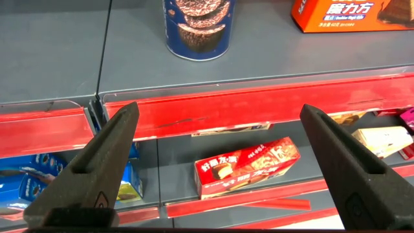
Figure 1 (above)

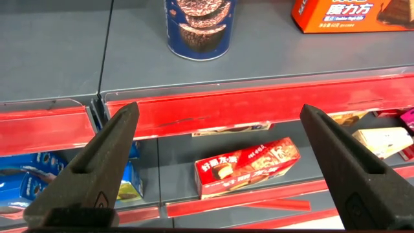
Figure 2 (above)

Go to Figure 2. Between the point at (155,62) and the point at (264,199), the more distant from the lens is the point at (264,199).
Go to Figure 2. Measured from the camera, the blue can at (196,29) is 189 mm away.
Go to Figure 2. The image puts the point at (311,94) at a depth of 219 mm.
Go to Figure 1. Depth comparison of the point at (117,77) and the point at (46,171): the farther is the point at (46,171).
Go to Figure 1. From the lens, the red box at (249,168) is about 451 mm away.
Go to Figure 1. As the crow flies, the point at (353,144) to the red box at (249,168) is 378 mm.
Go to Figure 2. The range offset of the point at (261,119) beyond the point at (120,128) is 129 mm.
